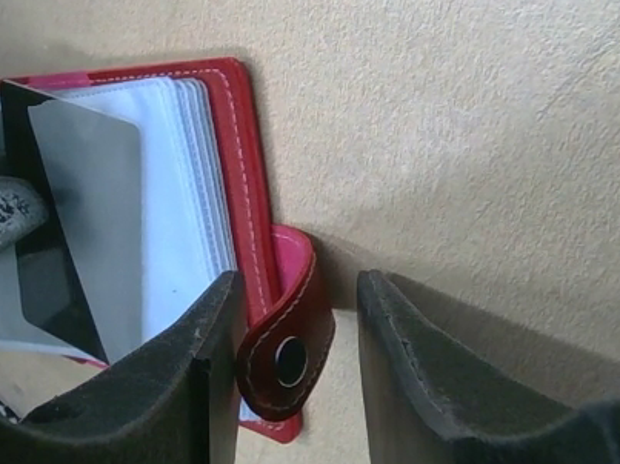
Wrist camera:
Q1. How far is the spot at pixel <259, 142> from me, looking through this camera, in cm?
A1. ~16.0 cm

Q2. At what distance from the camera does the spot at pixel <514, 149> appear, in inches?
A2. ~4.7 in

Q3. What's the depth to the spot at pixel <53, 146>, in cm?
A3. ~18.6 cm

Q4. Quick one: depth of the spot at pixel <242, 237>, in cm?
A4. ~16.5 cm

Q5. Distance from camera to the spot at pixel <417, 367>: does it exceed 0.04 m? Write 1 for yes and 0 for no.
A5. 1

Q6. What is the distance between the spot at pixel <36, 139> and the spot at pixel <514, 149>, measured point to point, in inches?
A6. ~5.3 in

